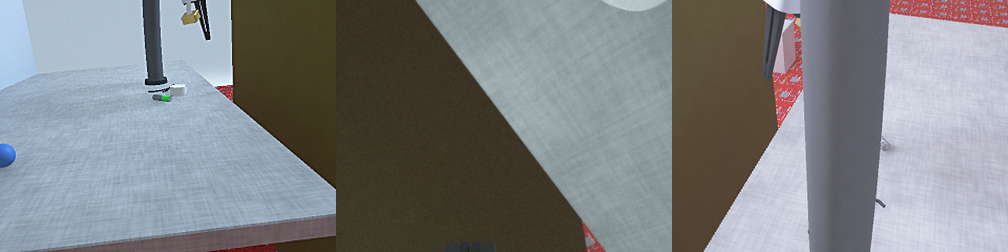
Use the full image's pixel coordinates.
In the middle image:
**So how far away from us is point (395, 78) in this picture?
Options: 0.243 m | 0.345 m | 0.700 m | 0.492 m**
0.700 m

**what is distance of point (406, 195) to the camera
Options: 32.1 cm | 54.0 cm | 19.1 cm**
54.0 cm

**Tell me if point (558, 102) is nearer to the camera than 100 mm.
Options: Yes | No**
No

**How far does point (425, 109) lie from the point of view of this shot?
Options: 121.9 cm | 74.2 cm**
74.2 cm

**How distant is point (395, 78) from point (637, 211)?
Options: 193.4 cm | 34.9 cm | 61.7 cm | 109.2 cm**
61.7 cm

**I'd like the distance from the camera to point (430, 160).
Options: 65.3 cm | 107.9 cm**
65.3 cm

